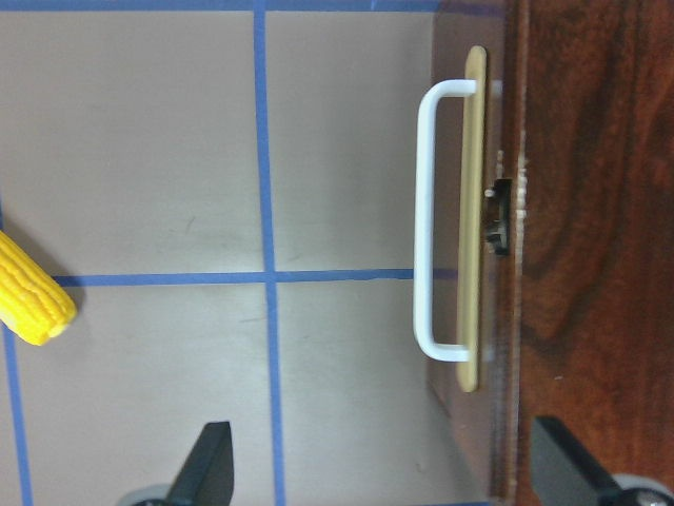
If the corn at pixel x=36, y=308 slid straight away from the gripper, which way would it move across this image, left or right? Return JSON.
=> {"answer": "left"}
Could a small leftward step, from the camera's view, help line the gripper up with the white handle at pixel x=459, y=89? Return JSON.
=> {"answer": "no"}
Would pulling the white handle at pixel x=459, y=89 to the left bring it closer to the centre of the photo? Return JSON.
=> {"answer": "yes"}
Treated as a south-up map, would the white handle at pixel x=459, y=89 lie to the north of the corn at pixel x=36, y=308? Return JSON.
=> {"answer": "no"}
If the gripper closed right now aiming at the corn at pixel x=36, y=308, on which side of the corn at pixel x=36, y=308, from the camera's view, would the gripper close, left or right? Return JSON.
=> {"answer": "right"}
